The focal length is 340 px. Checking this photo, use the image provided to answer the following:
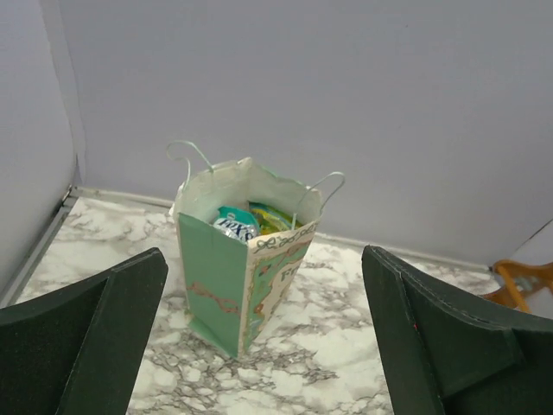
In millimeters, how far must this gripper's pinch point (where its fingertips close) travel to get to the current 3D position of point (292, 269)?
376

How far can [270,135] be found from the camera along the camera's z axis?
0.69 metres

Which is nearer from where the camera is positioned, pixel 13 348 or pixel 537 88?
pixel 13 348

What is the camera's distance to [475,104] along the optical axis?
2.131 feet

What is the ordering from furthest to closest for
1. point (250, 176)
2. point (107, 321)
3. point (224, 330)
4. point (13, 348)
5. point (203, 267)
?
point (250, 176) > point (224, 330) > point (203, 267) > point (107, 321) > point (13, 348)

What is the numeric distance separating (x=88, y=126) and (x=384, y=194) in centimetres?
65.2

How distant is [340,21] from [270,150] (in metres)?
0.27

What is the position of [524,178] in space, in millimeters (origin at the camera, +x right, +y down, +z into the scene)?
(570, -78, 782)

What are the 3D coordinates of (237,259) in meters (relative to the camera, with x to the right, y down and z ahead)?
(-0.056, 0.062, 0.444)

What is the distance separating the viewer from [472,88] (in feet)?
2.06

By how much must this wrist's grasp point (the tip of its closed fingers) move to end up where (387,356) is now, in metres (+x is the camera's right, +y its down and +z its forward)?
(0.046, 0.033, -0.030)

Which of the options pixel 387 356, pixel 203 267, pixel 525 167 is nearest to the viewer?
pixel 387 356

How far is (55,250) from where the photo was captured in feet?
2.01

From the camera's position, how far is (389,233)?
0.89 m

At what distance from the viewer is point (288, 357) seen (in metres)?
0.60

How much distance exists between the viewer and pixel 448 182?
78.3 centimetres

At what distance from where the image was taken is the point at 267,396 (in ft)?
1.79

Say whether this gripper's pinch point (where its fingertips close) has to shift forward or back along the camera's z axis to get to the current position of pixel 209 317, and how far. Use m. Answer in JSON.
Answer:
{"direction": "forward", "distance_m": 0.397}

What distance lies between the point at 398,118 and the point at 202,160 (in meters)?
0.41

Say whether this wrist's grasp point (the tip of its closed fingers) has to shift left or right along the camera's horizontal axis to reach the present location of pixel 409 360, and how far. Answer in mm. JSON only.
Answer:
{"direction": "right", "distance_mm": 46}

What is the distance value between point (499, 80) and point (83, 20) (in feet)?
2.38

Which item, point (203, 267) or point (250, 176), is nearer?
point (203, 267)

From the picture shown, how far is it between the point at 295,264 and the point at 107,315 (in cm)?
43.3

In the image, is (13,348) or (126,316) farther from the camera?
(126,316)

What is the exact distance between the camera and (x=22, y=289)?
549 millimetres

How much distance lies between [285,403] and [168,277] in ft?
1.00

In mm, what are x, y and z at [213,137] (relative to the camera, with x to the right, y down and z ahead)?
(-133, -150, 685)
